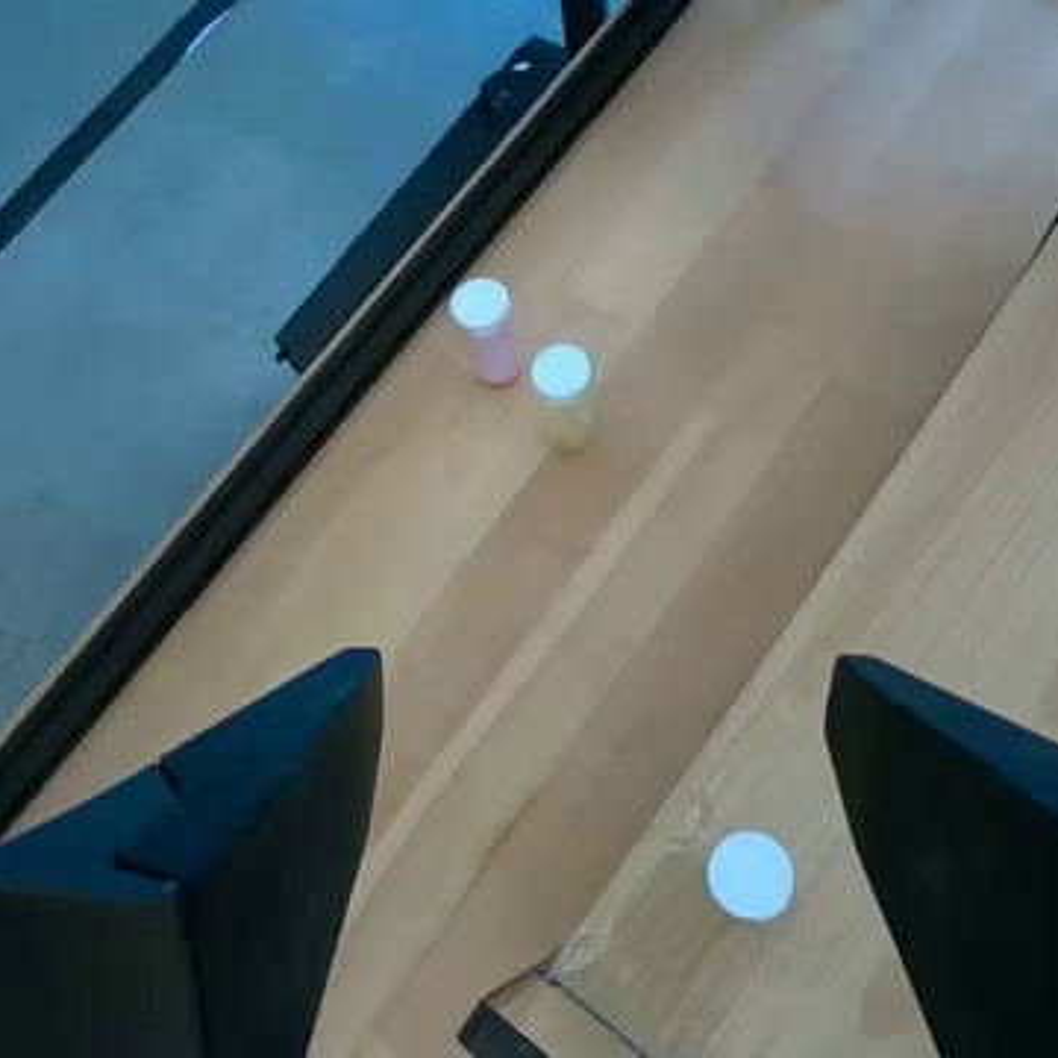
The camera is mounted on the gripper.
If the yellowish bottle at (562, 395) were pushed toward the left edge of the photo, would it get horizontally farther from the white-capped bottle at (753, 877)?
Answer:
Yes.
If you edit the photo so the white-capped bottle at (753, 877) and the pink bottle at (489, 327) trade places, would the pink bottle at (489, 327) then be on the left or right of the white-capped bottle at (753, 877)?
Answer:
Right.
